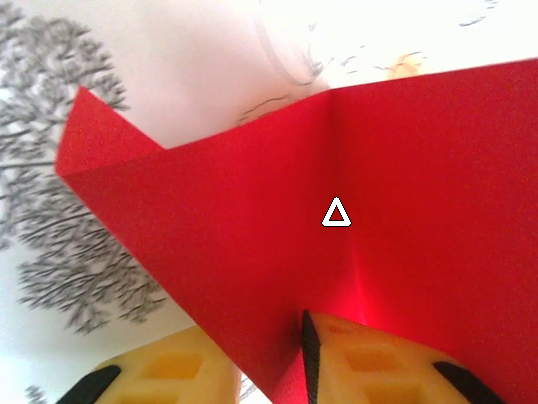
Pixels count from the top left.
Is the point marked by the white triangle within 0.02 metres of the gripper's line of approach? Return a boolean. False
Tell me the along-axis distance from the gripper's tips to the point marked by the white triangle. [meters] About 0.021 metres
